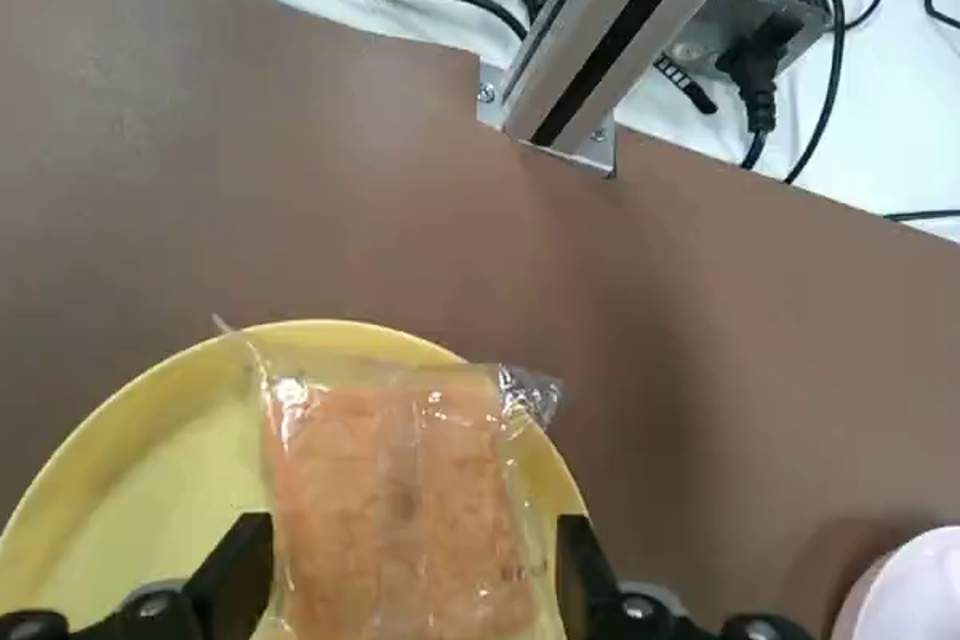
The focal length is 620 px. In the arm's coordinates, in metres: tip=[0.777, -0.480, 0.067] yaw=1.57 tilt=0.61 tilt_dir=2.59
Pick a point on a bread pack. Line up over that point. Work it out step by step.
Bread pack: at (400, 487)
Going straight down, the gripper lands at: (403, 538)
Gap right in the picture ≈ -0.001 m
Gap up in the picture ≈ 0.014 m
Picture right, in the arm's axes = (cos(yaw), sin(yaw)) = (cos(1.57), sin(1.57)) = (0.001, 1.000)
Picture up, in the arm's axes = (-sin(yaw), cos(yaw)) = (-1.000, 0.001)
Move = gap right · picture right + gap up · picture up = -0.001 · (0.001, 1.000) + 0.014 · (-1.000, 0.001) = (-0.014, -0.001) m
Goal = tip + move = (0.777, -0.480) + (-0.014, -0.001) = (0.763, -0.481) m
Length of the move = √((-0.014)² + (-0.001)²) = 0.014 m
Lined up to begin with (within 0.02 m)? 0.014 < 0.02, so yes
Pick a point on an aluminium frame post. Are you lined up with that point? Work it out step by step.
Aluminium frame post: at (608, 36)
Going straight down, the gripper lands at: (403, 538)
Gap right in the picture ≈ 0.066 m
Gap up in the picture ≈ 0.179 m
Picture right, in the arm's axes = (cos(yaw), sin(yaw)) = (cos(1.57), sin(1.57)) = (0.001, 1.000)
Picture up, in the arm's axes = (-sin(yaw), cos(yaw)) = (-1.000, 0.001)
Move = gap right · picture right + gap up · picture up = 0.066 · (0.001, 1.000) + 0.179 · (-1.000, 0.001) = (-0.179, 0.066) m
Goal = tip + move = (0.777, -0.480) + (-0.179, 0.066) = (0.598, -0.414) m
Length of the move = √((-0.179)² + 0.066²) = 0.191 m
Lined up (within 0.02 m)? 0.191 ≥ 0.02, so no
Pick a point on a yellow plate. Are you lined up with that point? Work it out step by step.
Yellow plate: at (112, 487)
Going straight down, the gripper lands at: (403, 538)
Gap right in the picture ≈ -0.080 m
Gap up in the picture ≈ 0.015 m
Picture right, in the arm's axes = (cos(yaw), sin(yaw)) = (cos(1.57), sin(1.57)) = (0.001, 1.000)
Picture up, in the arm's axes = (-sin(yaw), cos(yaw)) = (-1.000, 0.001)
Move = gap right · picture right + gap up · picture up = -0.080 · (0.001, 1.000) + 0.015 · (-1.000, 0.001) = (-0.015, -0.080) m
Goal = tip + move = (0.777, -0.480) + (-0.015, -0.080) = (0.762, -0.560) m
Length of the move = √((-0.015)² + (-0.080)²) = 0.081 m
Lined up (within 0.02 m)? 0.081 ≥ 0.02, so no
